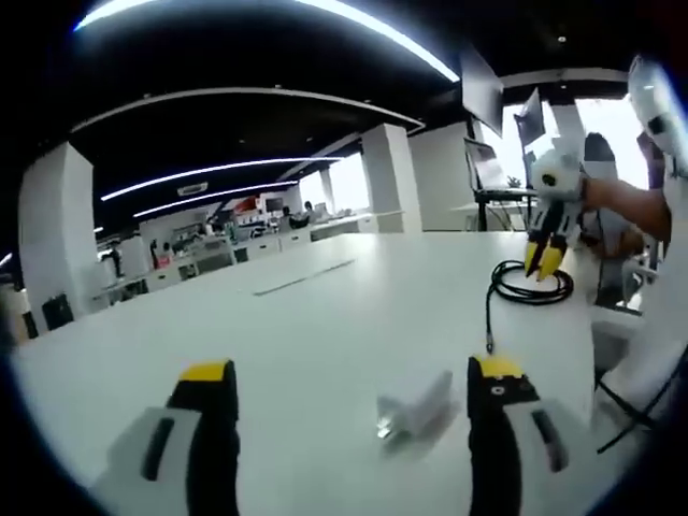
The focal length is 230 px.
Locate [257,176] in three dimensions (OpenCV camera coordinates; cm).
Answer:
(-247.6, -220.0, 558.9)

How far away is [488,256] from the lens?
452 millimetres

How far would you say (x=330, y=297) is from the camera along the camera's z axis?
0.416 metres

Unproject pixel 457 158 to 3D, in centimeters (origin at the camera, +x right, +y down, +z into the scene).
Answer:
(249.6, -224.7, 438.3)

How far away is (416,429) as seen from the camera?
11.6cm

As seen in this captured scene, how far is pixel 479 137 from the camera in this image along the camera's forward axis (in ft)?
12.155

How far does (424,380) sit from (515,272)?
33.5 centimetres

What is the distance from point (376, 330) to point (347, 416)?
0.134 m

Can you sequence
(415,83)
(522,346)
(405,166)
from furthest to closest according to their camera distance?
(405,166) > (415,83) > (522,346)

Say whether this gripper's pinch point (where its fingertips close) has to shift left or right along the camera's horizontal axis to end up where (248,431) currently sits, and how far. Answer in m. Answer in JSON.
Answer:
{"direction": "left", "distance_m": 0.080}

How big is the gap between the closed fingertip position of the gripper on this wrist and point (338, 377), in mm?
100

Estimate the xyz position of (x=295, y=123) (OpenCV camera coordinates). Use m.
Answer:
(-0.983, -2.496, 3.611)

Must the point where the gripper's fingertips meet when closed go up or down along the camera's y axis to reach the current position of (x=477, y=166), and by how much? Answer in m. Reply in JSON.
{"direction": "up", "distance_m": 0.427}

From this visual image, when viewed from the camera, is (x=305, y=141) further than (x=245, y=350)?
Yes

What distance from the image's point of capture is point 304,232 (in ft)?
9.021

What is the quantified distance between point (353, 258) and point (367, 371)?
0.499 meters

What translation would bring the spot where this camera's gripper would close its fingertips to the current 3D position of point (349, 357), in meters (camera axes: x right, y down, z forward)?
(0.005, 0.057, 0.103)

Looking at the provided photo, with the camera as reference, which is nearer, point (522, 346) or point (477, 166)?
point (522, 346)

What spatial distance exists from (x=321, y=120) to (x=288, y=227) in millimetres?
2203

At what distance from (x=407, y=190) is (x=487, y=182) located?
409.8 centimetres

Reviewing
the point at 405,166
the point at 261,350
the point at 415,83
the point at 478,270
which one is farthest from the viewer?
the point at 405,166

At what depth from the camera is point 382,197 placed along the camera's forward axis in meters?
4.876

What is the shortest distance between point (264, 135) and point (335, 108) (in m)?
1.487

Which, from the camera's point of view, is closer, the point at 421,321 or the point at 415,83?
the point at 421,321

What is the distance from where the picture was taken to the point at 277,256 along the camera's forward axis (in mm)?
994

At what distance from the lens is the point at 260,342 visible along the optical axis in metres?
0.284

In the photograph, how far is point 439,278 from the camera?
39.8 centimetres
